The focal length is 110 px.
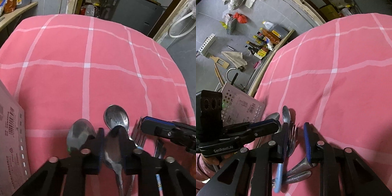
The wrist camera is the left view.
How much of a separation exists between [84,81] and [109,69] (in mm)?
49

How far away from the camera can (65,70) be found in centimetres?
15.0

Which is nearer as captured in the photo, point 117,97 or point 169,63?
point 117,97

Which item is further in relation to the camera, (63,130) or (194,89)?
(194,89)

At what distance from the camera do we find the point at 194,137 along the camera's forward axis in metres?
0.071

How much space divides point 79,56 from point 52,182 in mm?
167

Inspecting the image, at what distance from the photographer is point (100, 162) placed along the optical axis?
6.7 cm

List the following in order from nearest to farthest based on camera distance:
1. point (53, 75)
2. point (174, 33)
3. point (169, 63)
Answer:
point (53, 75)
point (169, 63)
point (174, 33)

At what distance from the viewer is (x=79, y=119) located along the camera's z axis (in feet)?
0.409

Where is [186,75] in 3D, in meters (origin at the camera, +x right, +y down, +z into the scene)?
(0.604, -0.168, 0.531)

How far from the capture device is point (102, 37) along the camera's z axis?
0.194 meters

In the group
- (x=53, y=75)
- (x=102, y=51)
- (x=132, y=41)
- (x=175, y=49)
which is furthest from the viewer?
(x=175, y=49)

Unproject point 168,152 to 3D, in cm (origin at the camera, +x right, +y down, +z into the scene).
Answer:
(11.5, 9.0, 13.0)

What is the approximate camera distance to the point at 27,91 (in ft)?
0.411

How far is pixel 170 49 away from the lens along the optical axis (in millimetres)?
662

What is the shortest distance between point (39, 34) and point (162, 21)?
0.882 metres

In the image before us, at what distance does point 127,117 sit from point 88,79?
76 mm

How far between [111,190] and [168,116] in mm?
157

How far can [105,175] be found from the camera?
102 millimetres

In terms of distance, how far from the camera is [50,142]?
0.351 feet

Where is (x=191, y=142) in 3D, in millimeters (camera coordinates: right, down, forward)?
(91, 43, 66)

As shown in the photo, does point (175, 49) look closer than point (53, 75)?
No

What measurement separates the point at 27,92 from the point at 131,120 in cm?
15.2
